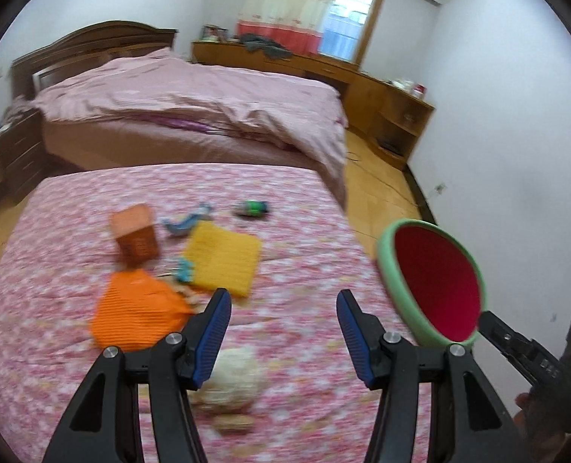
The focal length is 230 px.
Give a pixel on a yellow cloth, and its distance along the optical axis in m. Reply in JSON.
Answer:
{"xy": [224, 260], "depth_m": 0.234}

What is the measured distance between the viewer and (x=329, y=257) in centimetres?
28.9

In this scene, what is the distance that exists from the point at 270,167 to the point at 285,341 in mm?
312

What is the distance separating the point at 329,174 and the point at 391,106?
6.986ft

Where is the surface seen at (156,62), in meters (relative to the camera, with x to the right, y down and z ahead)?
(-1.220, -1.604, 1.493)

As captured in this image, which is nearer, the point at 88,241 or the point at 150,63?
the point at 88,241

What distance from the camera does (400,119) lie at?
2134 mm

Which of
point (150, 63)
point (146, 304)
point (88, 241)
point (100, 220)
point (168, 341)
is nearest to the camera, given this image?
point (168, 341)

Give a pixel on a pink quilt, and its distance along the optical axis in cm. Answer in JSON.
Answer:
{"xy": [199, 106], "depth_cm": 72.6}

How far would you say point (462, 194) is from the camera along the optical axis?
1.165 meters

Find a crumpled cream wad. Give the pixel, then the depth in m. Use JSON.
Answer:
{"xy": [233, 376], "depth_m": 0.134}

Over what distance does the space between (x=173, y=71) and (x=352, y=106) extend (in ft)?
6.896

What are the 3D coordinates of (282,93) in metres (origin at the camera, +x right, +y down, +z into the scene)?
(-0.020, -0.786, 1.152)

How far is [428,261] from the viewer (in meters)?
0.405

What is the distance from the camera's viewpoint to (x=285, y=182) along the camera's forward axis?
0.391m

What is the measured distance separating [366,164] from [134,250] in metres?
2.184

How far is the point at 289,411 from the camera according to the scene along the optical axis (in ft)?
0.498

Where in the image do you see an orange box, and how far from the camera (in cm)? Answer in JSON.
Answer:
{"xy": [135, 237], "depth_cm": 19.4}

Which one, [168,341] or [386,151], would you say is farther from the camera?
[386,151]

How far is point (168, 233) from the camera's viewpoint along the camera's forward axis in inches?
10.07

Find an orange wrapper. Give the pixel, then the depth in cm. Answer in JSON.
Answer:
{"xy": [135, 309], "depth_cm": 15.9}

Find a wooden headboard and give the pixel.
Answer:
(90, 46)

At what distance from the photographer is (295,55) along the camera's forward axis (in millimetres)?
2311
